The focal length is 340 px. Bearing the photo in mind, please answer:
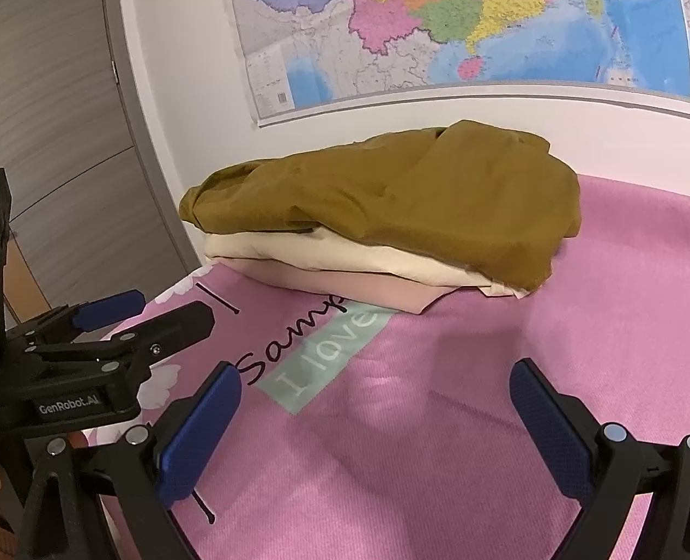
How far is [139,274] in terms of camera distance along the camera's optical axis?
3.744ft

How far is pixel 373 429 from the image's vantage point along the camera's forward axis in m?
0.184

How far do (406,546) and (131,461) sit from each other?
12.9 centimetres

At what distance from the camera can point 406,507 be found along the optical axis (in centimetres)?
13.8

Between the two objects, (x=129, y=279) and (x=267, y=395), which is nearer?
(x=267, y=395)

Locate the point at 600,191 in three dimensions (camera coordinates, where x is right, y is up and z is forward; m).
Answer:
(0.281, 0.098, 0.284)

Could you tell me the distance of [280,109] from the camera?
1.932ft

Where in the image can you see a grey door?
[45,137]

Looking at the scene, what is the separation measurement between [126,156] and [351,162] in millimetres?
1159

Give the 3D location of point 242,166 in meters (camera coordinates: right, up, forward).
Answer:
(-0.155, 0.167, 0.465)

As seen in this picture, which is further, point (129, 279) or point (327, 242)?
point (129, 279)

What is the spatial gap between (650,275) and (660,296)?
0.097 feet

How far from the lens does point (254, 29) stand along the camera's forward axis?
1.650 feet

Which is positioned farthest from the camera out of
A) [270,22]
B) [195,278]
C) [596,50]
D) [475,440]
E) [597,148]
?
[270,22]

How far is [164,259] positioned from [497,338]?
4.302 feet

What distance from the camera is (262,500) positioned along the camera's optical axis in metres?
0.157

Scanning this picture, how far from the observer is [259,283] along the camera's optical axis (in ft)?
1.175

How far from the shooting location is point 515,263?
0.653ft
